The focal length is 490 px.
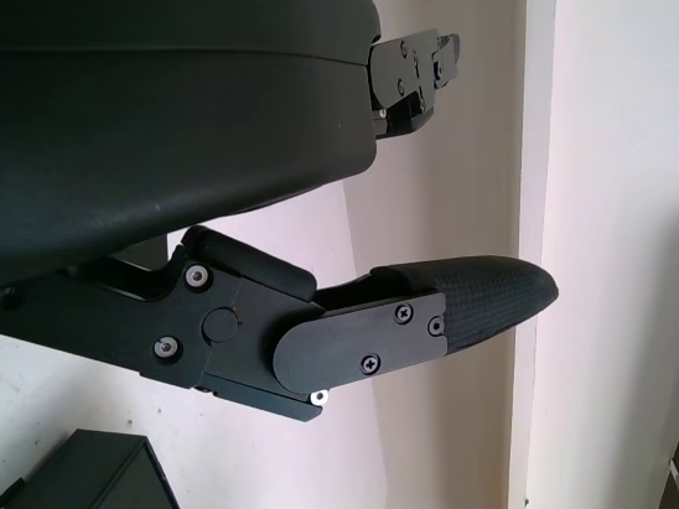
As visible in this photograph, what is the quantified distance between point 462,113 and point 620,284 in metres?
0.253

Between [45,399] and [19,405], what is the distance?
11 mm

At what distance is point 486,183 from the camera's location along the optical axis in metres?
0.491

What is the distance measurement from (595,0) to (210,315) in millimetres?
488

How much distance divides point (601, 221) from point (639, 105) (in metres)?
0.113

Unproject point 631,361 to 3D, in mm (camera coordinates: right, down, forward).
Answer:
(334, 122, 554)

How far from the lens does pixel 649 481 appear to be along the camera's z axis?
2.024ft

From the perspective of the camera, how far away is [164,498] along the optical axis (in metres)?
0.197

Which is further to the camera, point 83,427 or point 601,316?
point 601,316

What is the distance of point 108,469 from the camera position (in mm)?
175

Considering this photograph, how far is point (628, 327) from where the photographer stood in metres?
0.539

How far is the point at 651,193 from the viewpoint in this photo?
0.482 m

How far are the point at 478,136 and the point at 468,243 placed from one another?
0.367ft

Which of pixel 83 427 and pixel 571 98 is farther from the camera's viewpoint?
pixel 571 98

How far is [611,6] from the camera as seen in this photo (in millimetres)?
431

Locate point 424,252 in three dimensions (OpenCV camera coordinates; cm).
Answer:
(9.3, -0.2, 53.5)

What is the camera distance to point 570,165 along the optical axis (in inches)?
19.09

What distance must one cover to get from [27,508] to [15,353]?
54 millimetres

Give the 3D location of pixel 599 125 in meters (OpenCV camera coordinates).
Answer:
(0.247, -0.123, 0.467)

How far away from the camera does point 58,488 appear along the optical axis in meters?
0.169
